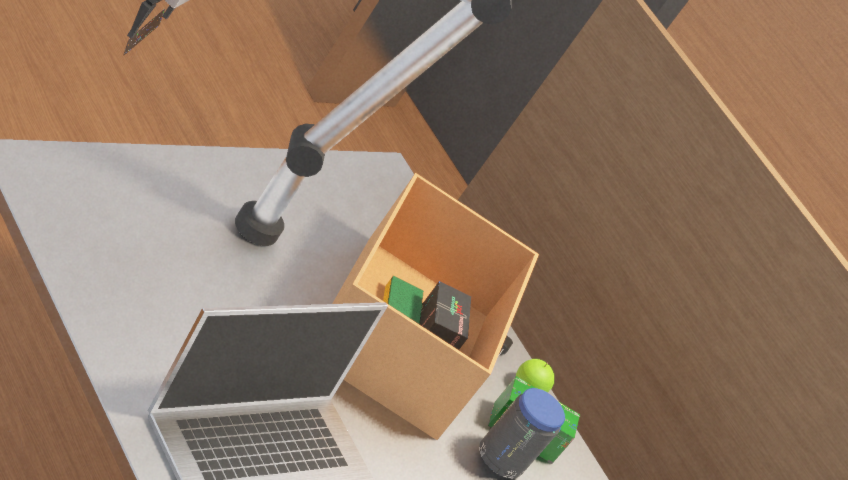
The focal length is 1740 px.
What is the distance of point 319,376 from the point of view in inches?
106.23

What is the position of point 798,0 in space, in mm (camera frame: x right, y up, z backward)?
(1474, 943, -6867)

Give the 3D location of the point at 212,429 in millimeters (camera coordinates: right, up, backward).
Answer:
(-313, -280, -2578)

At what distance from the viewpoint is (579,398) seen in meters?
3.40

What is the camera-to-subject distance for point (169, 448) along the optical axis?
8.226ft

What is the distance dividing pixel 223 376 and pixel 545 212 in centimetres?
107.7

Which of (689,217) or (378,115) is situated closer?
(689,217)

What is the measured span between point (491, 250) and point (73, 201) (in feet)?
2.43

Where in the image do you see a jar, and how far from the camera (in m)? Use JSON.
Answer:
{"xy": [522, 433], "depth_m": 2.799}

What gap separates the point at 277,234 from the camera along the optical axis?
9.707 ft

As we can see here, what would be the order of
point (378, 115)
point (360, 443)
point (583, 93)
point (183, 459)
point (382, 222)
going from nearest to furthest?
point (183, 459) → point (360, 443) → point (382, 222) → point (583, 93) → point (378, 115)

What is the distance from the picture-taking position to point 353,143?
4530mm

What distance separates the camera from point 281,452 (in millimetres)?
2619

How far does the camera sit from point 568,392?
3.42m

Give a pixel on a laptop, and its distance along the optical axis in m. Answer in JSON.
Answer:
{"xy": [263, 394], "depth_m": 2.654}

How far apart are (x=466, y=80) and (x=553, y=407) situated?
196.9 cm

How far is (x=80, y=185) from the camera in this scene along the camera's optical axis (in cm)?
283.6

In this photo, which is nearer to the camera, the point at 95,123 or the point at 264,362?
the point at 264,362

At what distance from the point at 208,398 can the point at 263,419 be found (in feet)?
0.34
